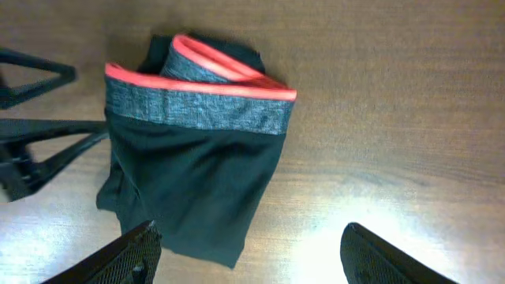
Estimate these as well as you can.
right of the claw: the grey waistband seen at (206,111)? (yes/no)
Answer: no
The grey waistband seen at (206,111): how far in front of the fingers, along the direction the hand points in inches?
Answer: 7.6 in forward.
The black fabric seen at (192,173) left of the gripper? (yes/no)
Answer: yes
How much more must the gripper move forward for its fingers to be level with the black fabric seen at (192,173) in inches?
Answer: It's 6.8 in.
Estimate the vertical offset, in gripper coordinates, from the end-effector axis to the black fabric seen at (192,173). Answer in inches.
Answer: Go 3.2 in down.
